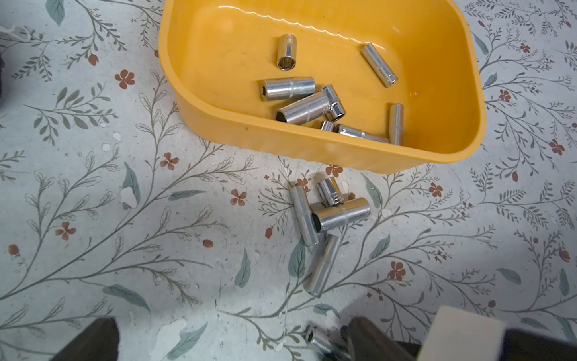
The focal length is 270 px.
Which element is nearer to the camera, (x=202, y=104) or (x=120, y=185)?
(x=202, y=104)

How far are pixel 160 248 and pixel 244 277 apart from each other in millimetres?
66

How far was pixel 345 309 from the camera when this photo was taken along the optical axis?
0.719ft

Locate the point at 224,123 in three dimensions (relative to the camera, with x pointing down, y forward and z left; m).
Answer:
(-0.035, 0.173, 0.044)

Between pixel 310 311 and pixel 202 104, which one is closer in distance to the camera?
pixel 202 104

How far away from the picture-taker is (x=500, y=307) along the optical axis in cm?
27.0

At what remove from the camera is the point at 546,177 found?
336 mm

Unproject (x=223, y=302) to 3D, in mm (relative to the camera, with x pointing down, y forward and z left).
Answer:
(83, 189, 48)

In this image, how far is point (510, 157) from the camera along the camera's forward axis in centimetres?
32.7

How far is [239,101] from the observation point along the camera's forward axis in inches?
9.18

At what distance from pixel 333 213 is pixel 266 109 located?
0.103 metres

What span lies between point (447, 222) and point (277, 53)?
216 millimetres

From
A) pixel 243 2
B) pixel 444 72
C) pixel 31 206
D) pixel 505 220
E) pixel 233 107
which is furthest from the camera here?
pixel 505 220

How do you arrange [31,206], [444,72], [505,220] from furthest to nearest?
[505,220] → [444,72] → [31,206]

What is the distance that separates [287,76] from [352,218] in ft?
0.443

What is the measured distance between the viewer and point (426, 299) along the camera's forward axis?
0.807 ft

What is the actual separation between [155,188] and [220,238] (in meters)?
0.062

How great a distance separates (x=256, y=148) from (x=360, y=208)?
98 mm

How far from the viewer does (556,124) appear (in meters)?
0.367

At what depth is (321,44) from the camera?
0.280 metres

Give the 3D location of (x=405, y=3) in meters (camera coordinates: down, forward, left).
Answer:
(-0.154, 0.273, -0.105)

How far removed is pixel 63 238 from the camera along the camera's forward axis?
0.162 meters

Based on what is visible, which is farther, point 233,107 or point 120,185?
point 233,107
